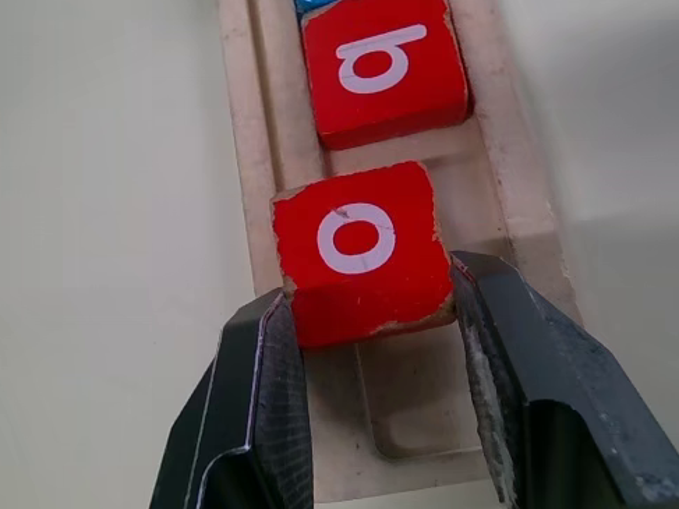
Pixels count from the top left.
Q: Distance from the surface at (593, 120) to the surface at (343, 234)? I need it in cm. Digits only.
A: 5
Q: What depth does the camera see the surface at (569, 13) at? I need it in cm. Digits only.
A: 11
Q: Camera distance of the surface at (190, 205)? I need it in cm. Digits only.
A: 12
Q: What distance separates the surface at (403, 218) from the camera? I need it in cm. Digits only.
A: 9
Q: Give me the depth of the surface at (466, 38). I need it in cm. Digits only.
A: 11
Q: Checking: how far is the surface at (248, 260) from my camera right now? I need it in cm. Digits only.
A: 11
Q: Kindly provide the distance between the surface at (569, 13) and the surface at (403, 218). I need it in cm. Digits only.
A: 6
